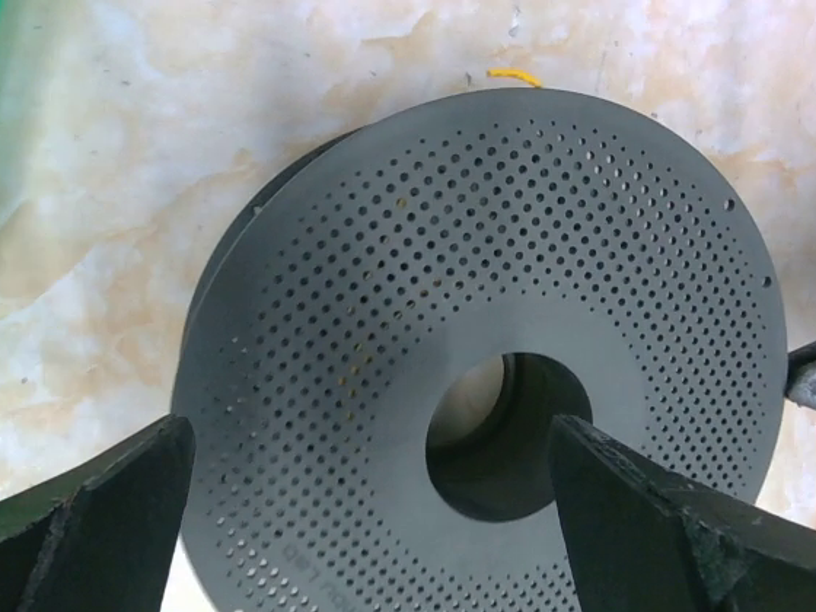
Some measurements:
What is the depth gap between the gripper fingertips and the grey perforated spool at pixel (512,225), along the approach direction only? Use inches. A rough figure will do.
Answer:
2 in forward.
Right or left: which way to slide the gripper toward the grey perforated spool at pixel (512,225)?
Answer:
That's right.
